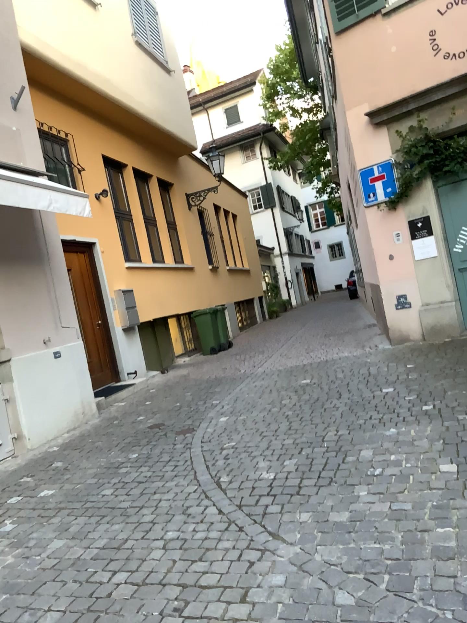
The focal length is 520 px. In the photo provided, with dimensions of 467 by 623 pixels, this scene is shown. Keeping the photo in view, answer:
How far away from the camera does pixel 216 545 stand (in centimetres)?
277

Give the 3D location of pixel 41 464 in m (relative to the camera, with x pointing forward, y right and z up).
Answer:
(4.73, -1.74, -1.46)

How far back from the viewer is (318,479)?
3.36 m

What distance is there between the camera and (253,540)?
276cm

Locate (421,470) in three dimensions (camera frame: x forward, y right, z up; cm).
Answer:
(318, 116, -101)

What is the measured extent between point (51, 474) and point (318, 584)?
2883mm

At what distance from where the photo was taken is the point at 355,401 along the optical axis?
493cm

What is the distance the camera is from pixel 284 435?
4375mm

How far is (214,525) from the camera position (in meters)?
3.01

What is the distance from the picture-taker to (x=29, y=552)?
3.03m

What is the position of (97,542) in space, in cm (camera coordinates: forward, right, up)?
(302, -79, -139)

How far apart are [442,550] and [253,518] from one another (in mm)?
1073

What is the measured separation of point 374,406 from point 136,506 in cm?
229

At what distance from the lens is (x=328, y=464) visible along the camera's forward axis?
356cm

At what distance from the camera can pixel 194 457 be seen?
4.28 m
